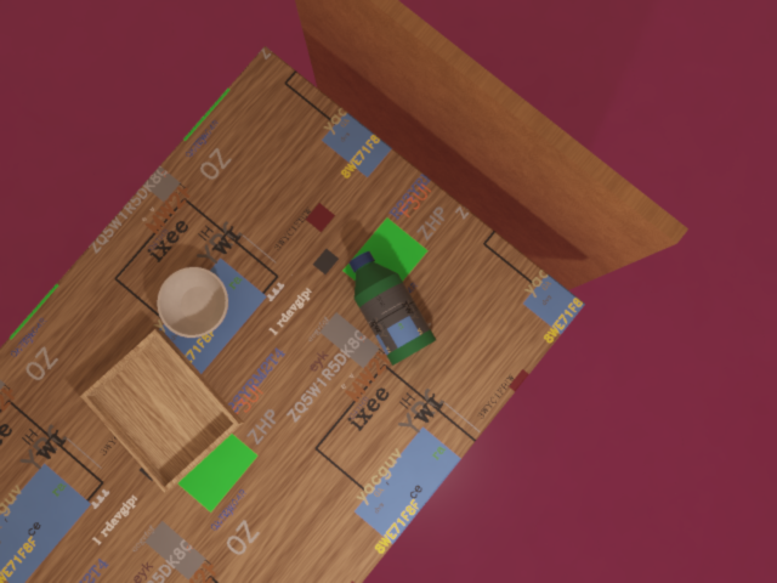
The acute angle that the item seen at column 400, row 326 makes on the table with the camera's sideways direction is 60°.
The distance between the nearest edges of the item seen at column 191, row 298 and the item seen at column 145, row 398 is 0.5 inches.
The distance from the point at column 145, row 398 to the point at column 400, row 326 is 13.1 inches.
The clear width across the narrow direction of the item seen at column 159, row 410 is 4.3 inches.
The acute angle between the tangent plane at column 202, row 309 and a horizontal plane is 0°.
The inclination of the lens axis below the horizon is 84°.
